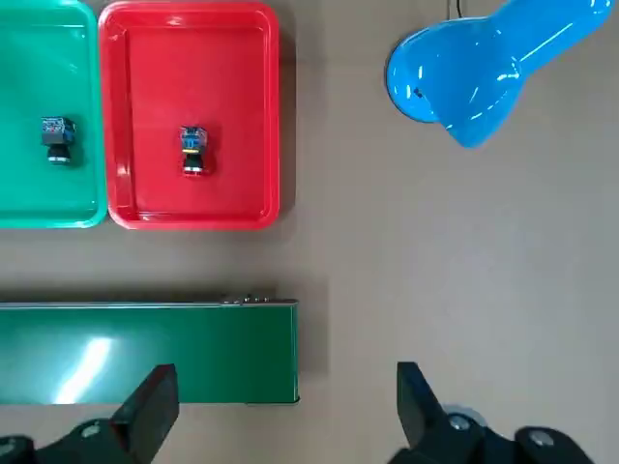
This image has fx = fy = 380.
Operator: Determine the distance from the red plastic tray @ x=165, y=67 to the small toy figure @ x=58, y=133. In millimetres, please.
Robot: 189
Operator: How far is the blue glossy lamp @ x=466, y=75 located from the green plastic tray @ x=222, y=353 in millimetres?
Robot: 474
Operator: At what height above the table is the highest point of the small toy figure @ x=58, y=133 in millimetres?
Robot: 31
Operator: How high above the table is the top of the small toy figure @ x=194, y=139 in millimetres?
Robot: 38
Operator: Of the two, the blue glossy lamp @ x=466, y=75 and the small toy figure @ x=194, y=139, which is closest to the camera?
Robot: blue glossy lamp
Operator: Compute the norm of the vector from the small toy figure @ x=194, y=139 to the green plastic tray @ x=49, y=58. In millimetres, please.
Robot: 266
